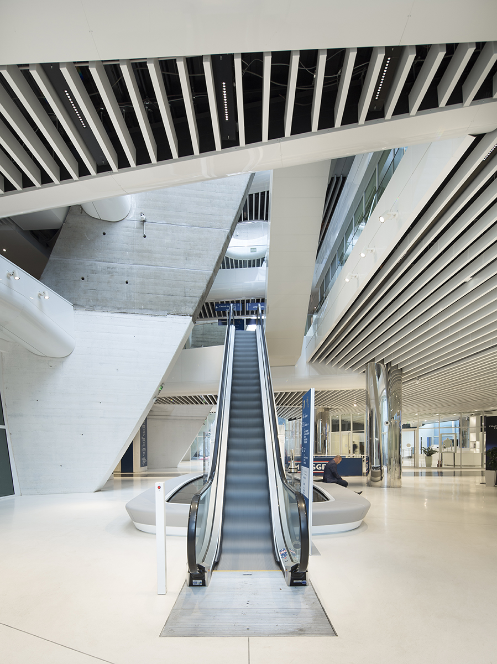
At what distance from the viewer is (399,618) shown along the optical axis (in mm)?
3812

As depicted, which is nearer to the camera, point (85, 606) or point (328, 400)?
point (85, 606)

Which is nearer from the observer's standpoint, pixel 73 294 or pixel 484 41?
pixel 484 41

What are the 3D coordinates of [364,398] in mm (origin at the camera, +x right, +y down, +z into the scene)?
(5538, 3180, 22906)

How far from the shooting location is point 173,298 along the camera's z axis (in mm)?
13734

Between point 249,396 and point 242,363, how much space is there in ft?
7.51

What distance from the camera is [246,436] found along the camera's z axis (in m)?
8.58

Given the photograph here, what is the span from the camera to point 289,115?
161 inches

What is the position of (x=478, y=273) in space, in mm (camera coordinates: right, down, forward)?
(3442, -869, 7152)

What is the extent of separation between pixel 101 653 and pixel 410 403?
80.8ft

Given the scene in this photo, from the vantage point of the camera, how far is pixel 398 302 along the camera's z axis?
9031 millimetres

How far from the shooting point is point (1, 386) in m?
12.1

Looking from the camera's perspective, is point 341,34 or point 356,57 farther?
point 356,57

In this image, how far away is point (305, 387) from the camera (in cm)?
1738

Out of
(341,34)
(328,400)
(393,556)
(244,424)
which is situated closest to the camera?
(341,34)

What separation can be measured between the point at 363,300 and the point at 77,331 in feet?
25.1

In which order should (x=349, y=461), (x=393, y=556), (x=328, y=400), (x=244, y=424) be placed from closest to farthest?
(x=393, y=556) < (x=244, y=424) < (x=349, y=461) < (x=328, y=400)

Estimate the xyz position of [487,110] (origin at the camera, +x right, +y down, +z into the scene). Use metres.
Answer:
(2.03, -1.88, 4.06)

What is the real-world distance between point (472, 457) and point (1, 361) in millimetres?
24228

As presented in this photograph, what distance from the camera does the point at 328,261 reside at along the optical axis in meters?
13.0

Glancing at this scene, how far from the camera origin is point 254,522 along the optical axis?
241 inches

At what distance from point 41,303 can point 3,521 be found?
190 inches

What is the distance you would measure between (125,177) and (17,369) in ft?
29.8
